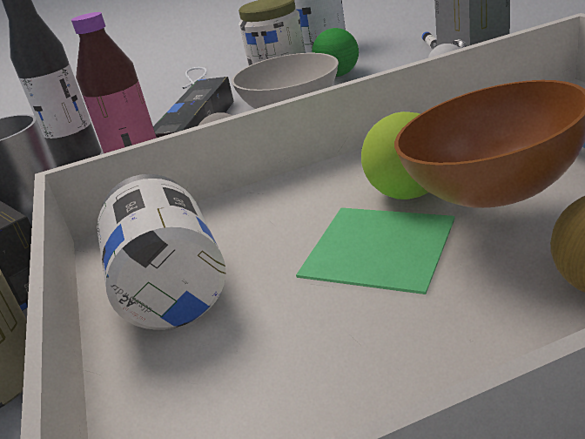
the mug at pixel (4, 158) farther than the tile at pixel (379, 249) by (mm): 116
the point at (99, 114) distance from lens (mm): 615
the point at (137, 6) distance from lens (mm): 1693
